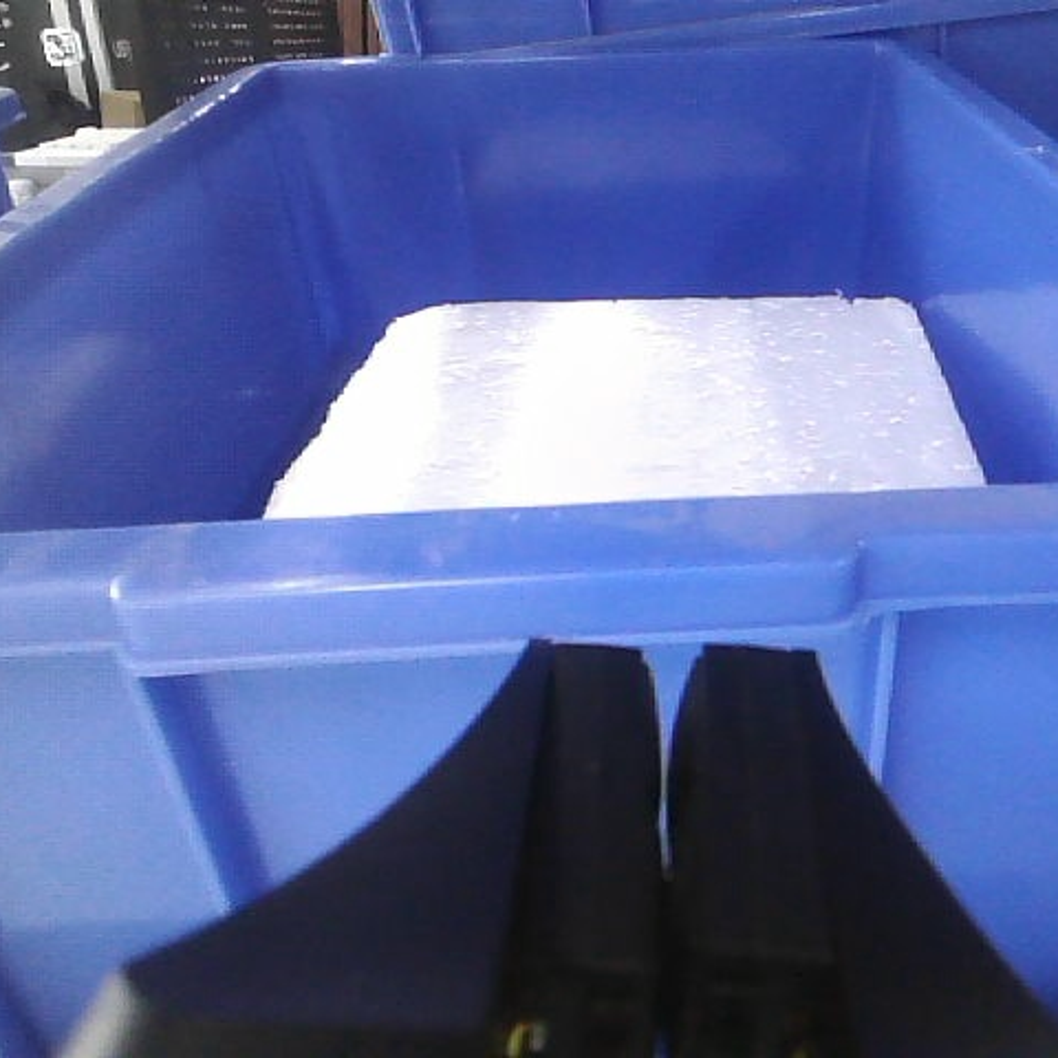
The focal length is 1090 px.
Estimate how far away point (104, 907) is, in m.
0.235
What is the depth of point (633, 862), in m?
0.088
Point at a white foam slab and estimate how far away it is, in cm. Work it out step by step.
Position in the image: (501, 402)
Opposite edges: (329, 413), (943, 384)
Apparent size = √((943 − 329)² + (413 − 384)²) = 615 px
Actual size ≈ 24.1 cm
Depth = focal length × actual size ÷ apparent size = 1090 × 24.1 ÷ 615 = 42.7 cm
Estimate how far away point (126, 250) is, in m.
0.397
